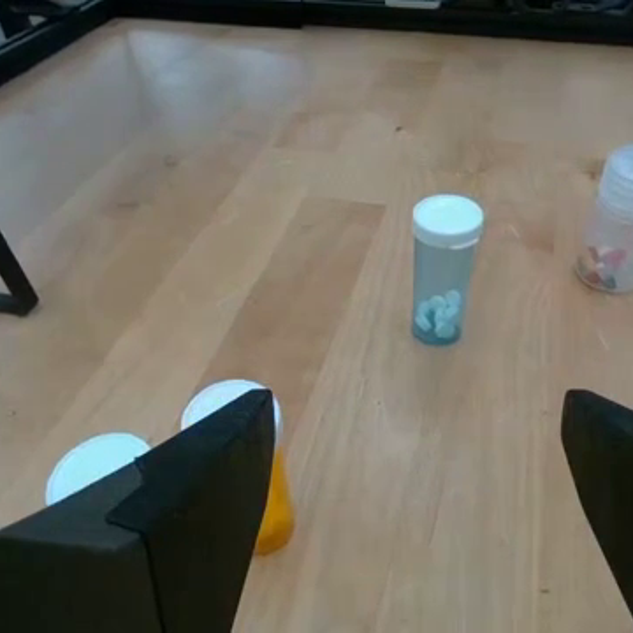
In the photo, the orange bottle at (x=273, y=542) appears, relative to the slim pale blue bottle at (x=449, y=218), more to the left.
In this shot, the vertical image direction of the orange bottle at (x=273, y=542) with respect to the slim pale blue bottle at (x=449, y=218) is down.
